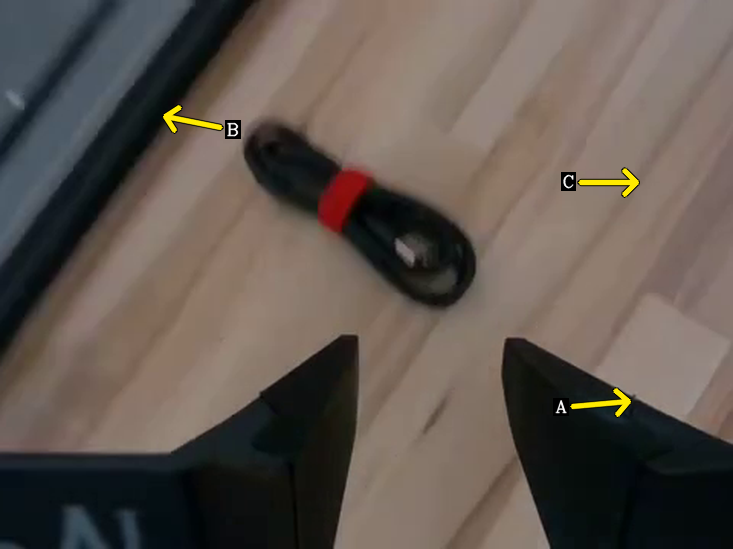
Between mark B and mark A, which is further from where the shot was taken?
mark B

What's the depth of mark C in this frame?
approx. 22.7 cm

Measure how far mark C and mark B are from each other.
approx. 24.2 cm

